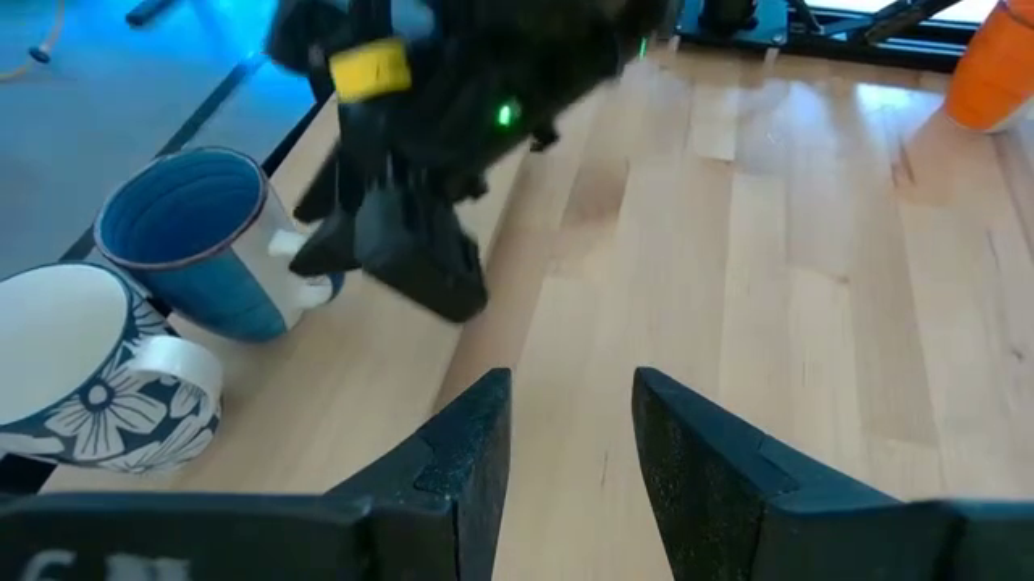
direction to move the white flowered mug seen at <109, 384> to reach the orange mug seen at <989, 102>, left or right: right
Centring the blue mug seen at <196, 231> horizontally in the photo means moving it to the right.
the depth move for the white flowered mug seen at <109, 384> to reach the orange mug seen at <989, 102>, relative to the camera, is farther
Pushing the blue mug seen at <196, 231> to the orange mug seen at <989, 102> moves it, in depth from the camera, farther
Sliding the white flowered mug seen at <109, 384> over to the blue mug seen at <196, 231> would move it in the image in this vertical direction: up.
